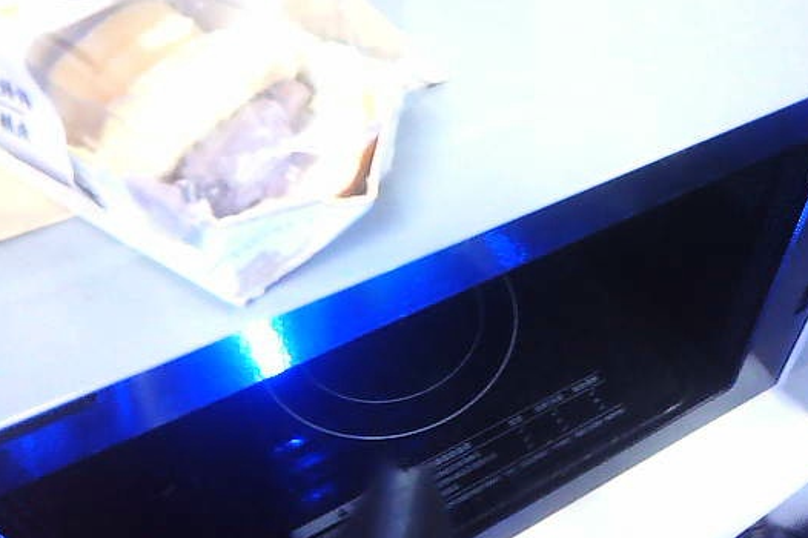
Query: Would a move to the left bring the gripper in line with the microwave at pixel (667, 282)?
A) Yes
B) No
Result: B) No
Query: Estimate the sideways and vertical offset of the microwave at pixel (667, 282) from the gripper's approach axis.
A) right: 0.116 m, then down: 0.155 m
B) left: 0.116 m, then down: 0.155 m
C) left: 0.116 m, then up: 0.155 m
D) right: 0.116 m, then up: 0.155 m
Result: A) right: 0.116 m, then down: 0.155 m
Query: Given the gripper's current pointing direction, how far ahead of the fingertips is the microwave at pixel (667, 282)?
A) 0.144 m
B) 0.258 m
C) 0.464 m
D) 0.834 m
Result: B) 0.258 m
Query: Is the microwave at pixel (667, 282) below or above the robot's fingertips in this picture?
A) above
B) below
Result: A) above
